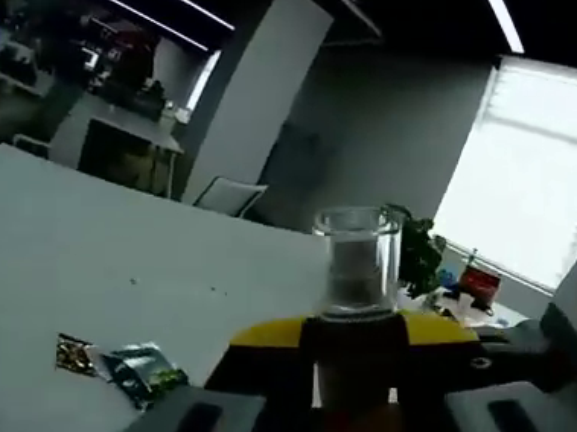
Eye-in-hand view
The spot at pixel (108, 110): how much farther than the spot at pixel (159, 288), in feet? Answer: 6.2
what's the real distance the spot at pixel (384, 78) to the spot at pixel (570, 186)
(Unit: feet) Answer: 7.3
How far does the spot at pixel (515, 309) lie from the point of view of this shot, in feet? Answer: 6.1
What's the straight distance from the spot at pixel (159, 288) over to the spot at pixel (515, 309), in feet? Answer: 7.6
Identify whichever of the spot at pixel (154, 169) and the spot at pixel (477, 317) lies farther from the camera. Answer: spot at pixel (154, 169)
